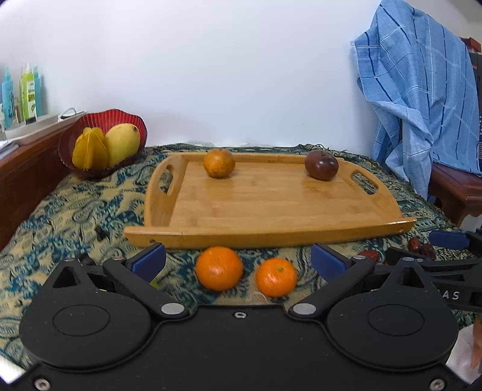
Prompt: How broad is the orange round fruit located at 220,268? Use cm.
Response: Close to 4.1 centimetres.

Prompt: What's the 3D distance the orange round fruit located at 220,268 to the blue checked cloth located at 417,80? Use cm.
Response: Around 73.4 centimetres.

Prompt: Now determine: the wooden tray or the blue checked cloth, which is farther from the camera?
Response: The blue checked cloth, I'd say.

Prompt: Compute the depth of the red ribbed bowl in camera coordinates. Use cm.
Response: About 49.4 centimetres from the camera.

